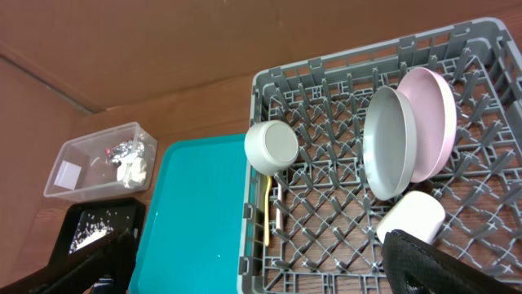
What lateral offset separates the grey plate at (390, 129) from the gripper's fingertips?
=> Right by 22.1 cm
Would the hand remain short of the grey plate at (390, 129) following a 50 cm forward move along its axis? Reply YES or NO.
=> NO
What lateral correction lines the TCP up with the pink plate at (422, 86)?
=> Right by 26.2 cm
